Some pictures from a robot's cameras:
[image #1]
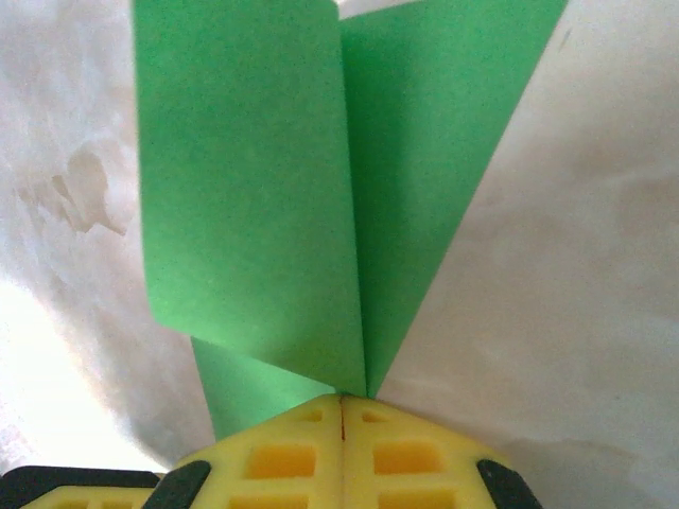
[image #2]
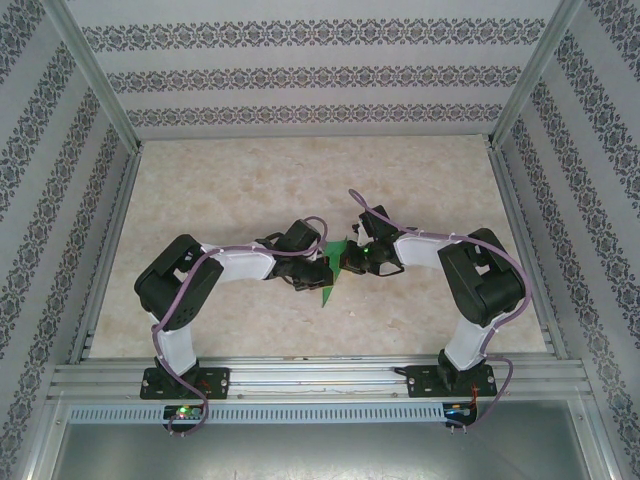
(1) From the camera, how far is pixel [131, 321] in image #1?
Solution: 5.6 inches
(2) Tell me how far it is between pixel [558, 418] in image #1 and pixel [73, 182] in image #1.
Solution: 6.1 inches
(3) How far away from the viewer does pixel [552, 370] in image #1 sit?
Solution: 2.5 inches
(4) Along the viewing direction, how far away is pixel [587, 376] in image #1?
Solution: 2.4 inches
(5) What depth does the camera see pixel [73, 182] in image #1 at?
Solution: 5.5 inches
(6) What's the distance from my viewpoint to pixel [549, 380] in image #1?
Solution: 2.5 inches
